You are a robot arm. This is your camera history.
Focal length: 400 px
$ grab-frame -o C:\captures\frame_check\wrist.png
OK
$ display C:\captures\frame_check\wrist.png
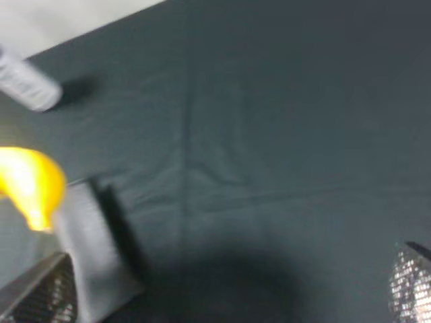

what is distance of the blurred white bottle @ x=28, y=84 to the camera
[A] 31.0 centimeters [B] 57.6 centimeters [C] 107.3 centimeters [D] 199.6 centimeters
B
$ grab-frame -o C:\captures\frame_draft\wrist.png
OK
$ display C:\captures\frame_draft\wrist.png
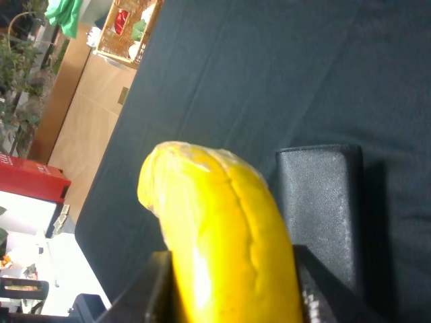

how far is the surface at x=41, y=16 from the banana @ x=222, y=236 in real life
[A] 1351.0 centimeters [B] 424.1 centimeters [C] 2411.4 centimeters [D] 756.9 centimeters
B
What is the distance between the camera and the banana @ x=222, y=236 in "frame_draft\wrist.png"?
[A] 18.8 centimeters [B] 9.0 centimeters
B
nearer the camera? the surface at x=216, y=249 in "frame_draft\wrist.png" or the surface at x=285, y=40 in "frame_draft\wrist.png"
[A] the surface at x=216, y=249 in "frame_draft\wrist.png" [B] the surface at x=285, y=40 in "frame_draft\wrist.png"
A
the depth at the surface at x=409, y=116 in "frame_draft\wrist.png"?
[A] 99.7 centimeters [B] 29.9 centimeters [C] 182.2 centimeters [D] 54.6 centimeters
B
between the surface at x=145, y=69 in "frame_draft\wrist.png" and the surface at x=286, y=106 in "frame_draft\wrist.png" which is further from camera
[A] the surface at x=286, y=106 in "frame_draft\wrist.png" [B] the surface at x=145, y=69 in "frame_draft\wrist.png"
B
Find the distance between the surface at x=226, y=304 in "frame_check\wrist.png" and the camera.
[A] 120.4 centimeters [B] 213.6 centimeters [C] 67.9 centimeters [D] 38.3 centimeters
D
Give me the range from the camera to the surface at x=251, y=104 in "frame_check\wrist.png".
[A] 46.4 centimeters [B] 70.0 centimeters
A
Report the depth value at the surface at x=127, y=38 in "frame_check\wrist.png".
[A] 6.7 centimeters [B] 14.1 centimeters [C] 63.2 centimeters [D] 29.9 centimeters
C
